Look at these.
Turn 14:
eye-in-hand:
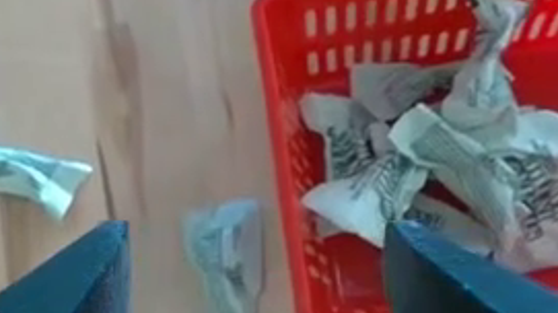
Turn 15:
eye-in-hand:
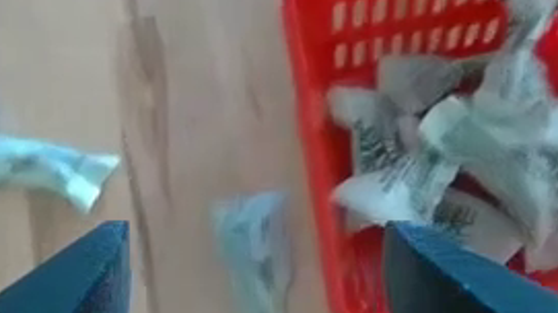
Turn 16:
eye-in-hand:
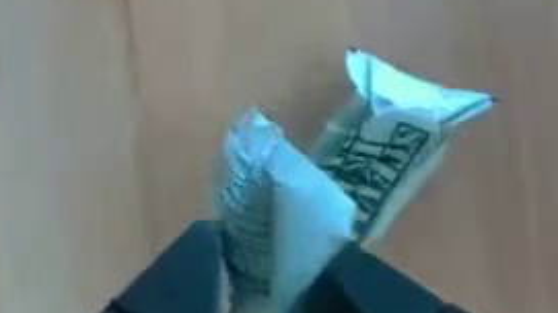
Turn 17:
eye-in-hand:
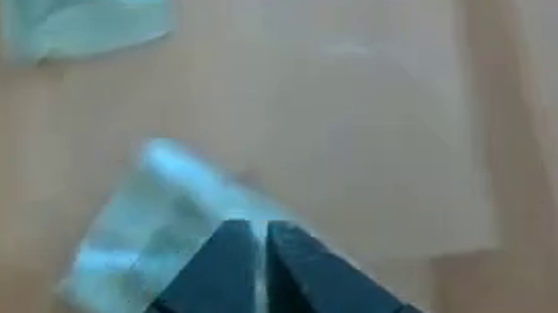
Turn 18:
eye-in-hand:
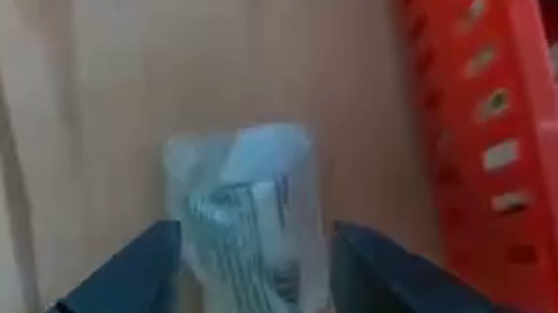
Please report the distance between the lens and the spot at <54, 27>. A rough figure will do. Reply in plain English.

Approximately 5 inches.

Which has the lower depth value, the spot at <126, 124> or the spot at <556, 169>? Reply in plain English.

It's the spot at <556, 169>.

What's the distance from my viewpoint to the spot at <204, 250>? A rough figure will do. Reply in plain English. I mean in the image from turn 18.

The camera is 5 inches from the spot at <204, 250>.

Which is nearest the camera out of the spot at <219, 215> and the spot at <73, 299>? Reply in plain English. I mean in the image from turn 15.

The spot at <73, 299> is the nearer one.

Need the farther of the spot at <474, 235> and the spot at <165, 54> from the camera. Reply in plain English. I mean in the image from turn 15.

My answer is the spot at <165, 54>.

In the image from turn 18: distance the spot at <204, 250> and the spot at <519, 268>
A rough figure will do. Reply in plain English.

I get 2 inches.

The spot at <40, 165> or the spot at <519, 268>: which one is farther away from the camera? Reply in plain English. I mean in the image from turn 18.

I think the spot at <40, 165>.

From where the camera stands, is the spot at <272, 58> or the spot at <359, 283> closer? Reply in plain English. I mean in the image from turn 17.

That would be the spot at <359, 283>.

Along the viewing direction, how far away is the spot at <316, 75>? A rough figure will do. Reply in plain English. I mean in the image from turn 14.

It's about 10 inches away.

